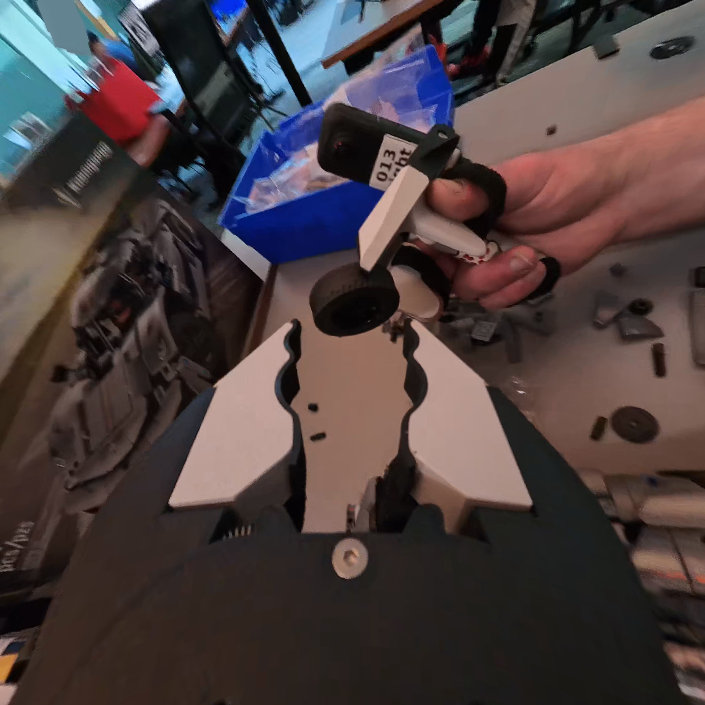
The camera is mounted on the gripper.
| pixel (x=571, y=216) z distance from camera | 18.1 centimeters. |
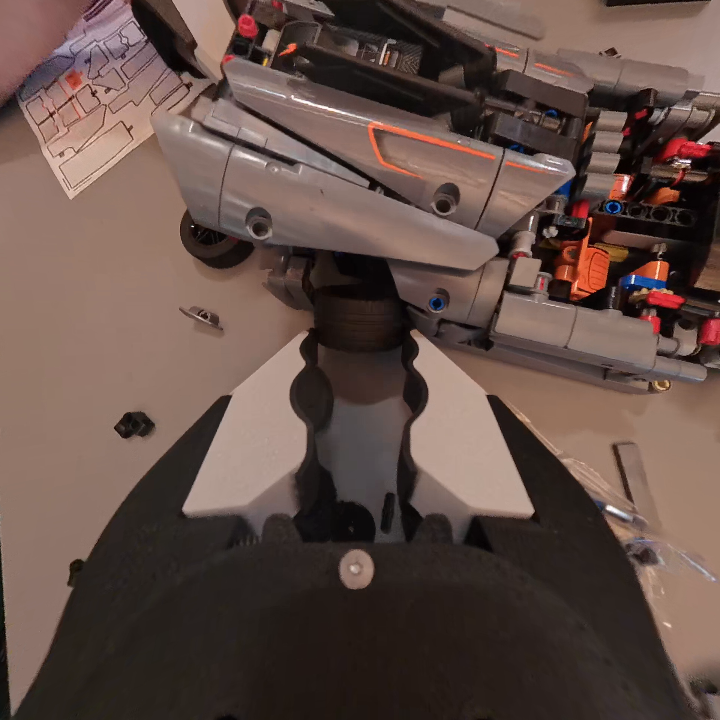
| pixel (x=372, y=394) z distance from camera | 15.8 centimeters. |
